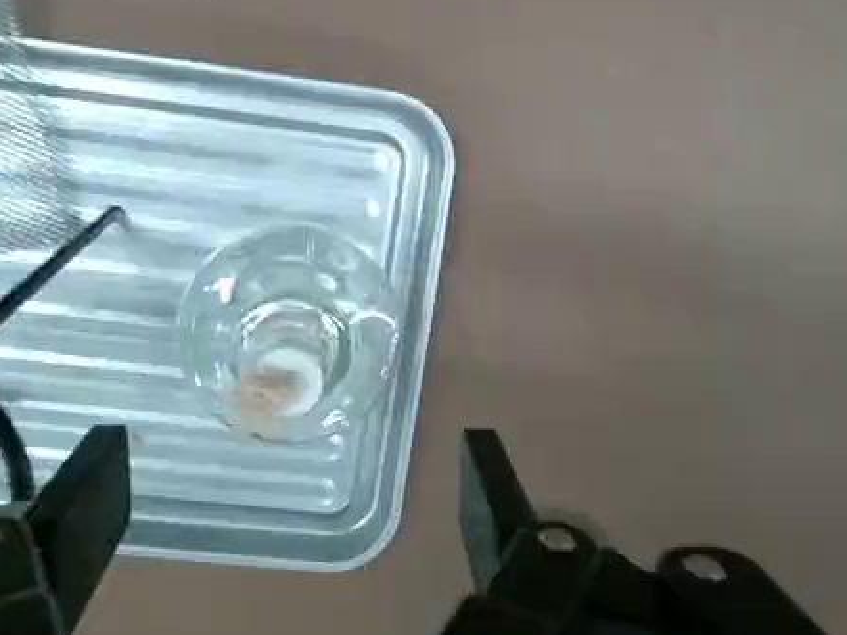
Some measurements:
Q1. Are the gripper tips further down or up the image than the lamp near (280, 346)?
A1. Down.

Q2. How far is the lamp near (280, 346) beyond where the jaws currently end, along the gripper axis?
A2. Around 67 millimetres.

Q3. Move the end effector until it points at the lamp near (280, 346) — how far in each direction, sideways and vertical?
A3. Left: 10 millimetres, then up: 2 millimetres.

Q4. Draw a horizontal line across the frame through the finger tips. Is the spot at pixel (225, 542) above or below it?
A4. Below.

